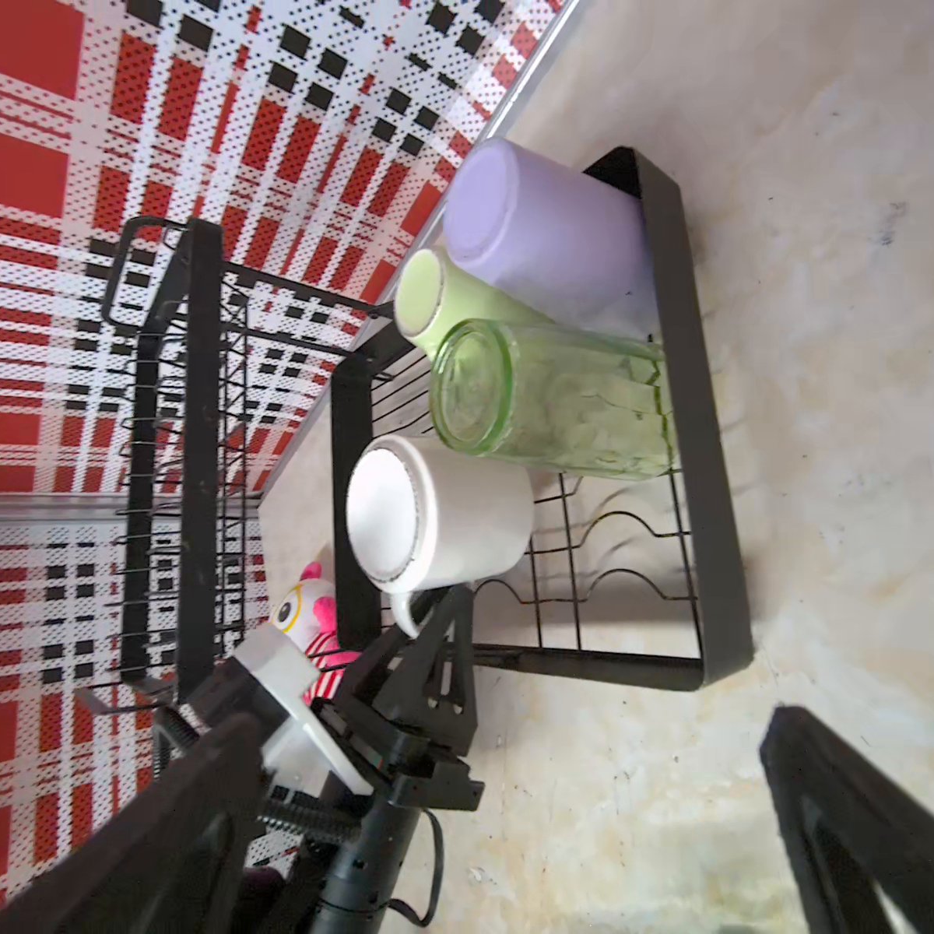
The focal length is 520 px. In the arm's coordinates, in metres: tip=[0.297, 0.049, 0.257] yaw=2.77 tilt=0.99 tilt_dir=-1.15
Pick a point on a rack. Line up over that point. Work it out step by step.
Rack: at (713, 484)
Where the gripper would land: (881, 631)
Offset right in the image ≈ -0.062 m
Offset up in the image ≈ 0.070 m
Image right, in the arm's axes = (cos(yaw), sin(yaw)) = (cos(2.77), sin(2.77)) = (-0.932, 0.363)
Image up, in the arm's axes = (-sin(yaw), cos(yaw)) = (-0.363, -0.932)
Move = offset right · image right + offset up · image up = -0.062 · (-0.932, 0.363) + 0.070 · (-0.363, -0.932) = (0.032, -0.088) m
Goal = tip + move = (0.297, 0.049) + (0.032, -0.088) = (0.329, -0.039) m
Length of the move = √(0.032² + (-0.088)²) = 0.094 m
Lined up before moving (within 0.02 m)? 0.094 ≥ 0.02, so no
